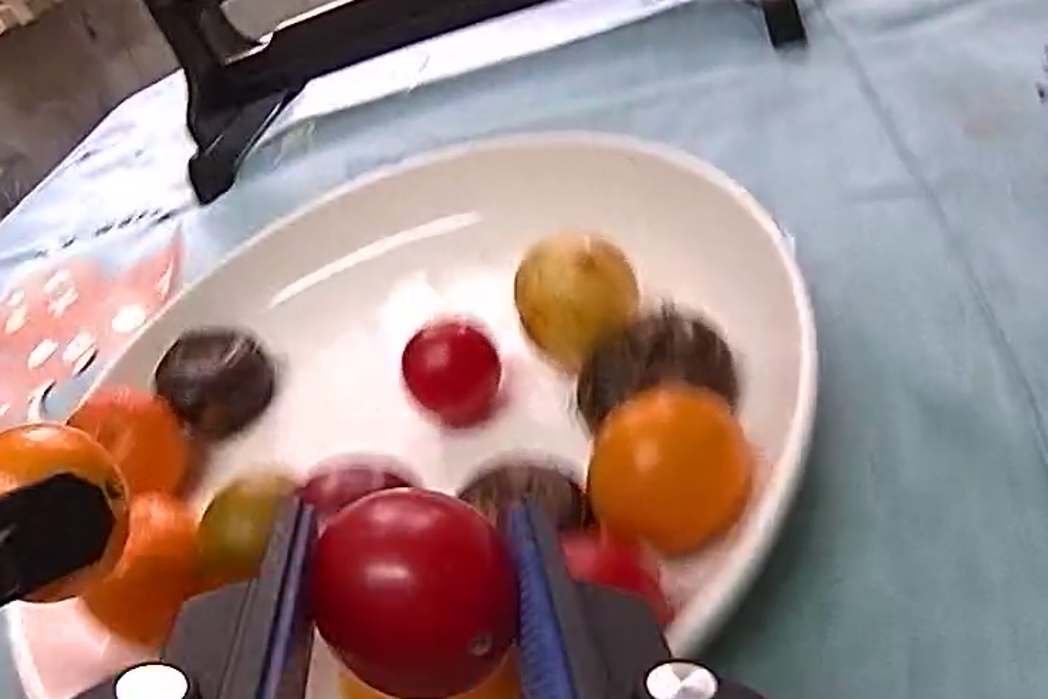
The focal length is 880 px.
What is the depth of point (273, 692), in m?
0.080
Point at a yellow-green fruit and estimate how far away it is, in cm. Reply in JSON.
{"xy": [575, 280], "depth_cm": 24.0}
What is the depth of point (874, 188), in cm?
26.5
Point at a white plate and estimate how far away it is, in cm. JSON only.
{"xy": [331, 287], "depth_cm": 34.2}
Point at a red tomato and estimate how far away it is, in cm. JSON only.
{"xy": [411, 581], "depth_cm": 10.6}
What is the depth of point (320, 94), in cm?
56.7
